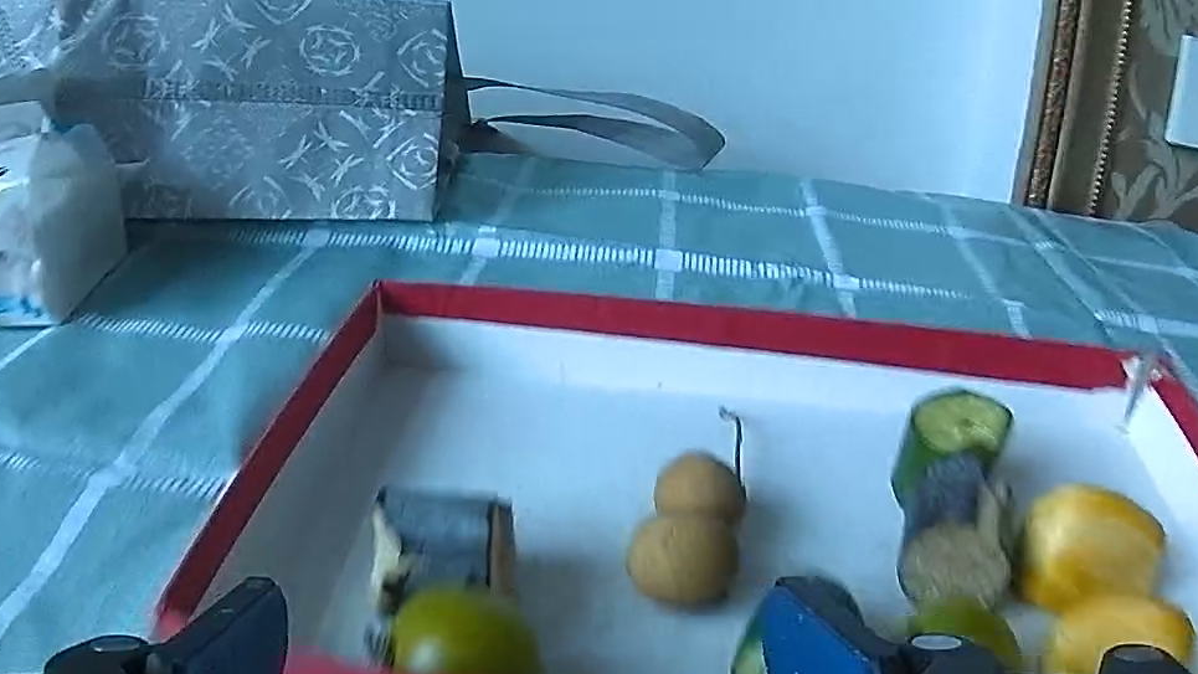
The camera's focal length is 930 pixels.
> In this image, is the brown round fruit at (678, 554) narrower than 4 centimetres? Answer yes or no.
Yes.
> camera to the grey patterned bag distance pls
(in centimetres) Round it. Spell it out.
Forty-six centimetres.
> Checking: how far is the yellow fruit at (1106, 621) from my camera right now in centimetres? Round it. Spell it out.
Nineteen centimetres.
